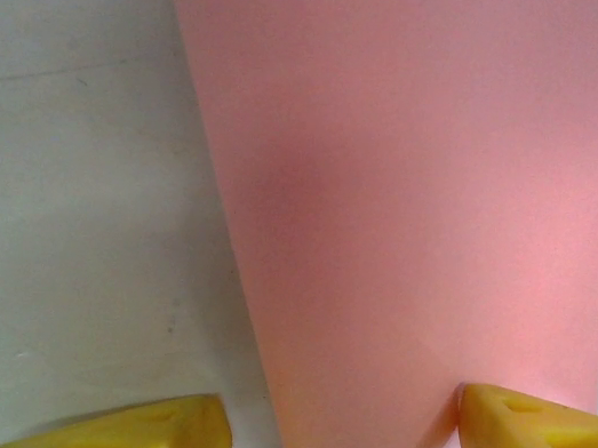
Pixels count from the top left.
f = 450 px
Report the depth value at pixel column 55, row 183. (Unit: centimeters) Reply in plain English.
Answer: From the viewpoint of this photo, pixel column 55, row 183 is 7.0 centimeters away.
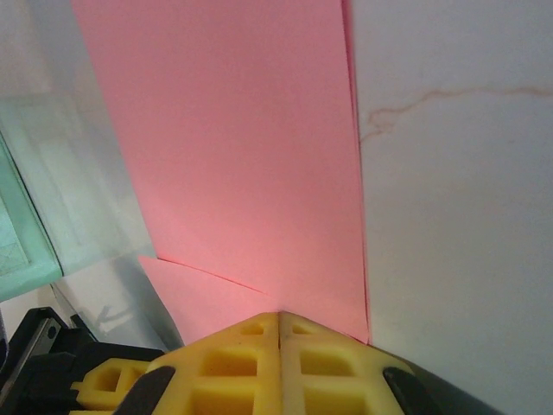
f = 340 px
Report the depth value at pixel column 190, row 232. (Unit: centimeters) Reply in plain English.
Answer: From the viewpoint of this photo, pixel column 190, row 232 is 11.6 centimeters away.
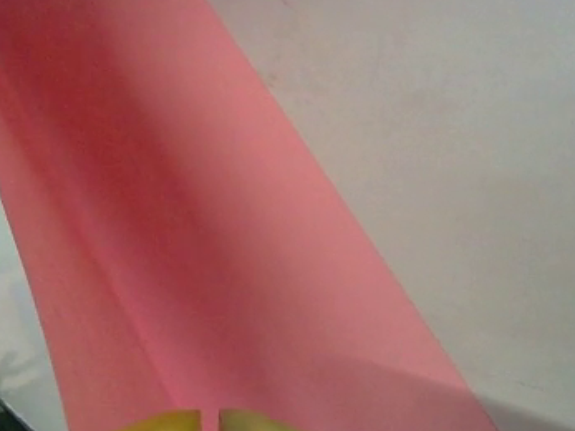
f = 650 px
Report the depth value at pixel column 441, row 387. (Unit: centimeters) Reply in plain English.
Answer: From the viewpoint of this photo, pixel column 441, row 387 is 12.4 centimeters away.
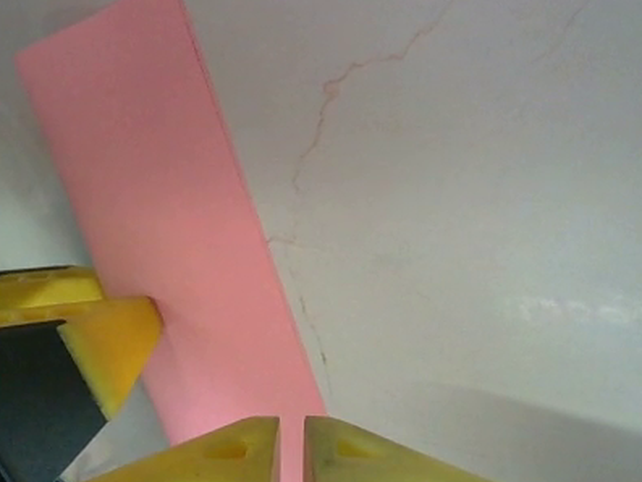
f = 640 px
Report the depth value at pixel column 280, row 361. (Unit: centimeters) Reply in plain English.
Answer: From the viewpoint of this photo, pixel column 280, row 361 is 19.4 centimeters away.
